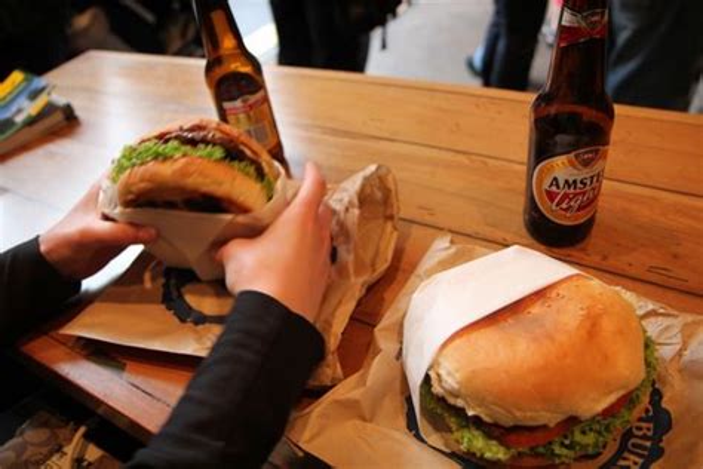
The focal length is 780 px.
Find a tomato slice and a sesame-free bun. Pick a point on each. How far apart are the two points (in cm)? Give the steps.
Tomato slice: at (550, 431), depth ≈ 45.6 cm
Sesame-free bun: at (545, 356), depth ≈ 44.9 cm
Gap across the image ≈ 4.5 cm
Depth gap = 45.6 - 44.9 = 0.7 cm
Straight-line distance = √(gap across the image² + depth gap²) = √(4.5² + 0.7²) = 4.6 cm
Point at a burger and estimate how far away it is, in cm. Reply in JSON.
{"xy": [195, 169], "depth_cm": 51.2}
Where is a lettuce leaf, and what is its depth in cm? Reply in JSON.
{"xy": [181, 150], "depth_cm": 52.5}
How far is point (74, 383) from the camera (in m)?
0.555
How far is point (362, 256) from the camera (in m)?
0.592
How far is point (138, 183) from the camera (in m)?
0.518
